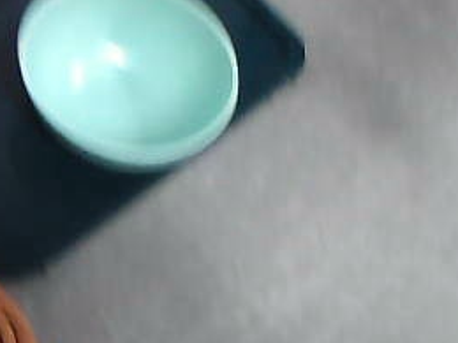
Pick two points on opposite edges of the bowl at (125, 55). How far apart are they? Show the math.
Real size ~ 12.6 cm
Edge pixels: (20, 67), (236, 67)
Apparent size = 236 - 20 = 216 px
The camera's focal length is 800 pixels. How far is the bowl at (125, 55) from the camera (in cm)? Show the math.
Depth = focal length * real size / apparent size = 800 * 12.6 / 216 = 46.7 cm
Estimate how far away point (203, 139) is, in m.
0.485
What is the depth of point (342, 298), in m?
0.511
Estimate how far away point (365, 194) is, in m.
0.546
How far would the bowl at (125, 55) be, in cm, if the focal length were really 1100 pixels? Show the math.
Depth = focal length * real size / apparent size = 1100 * 12.6 / 216 = 64.2 cm
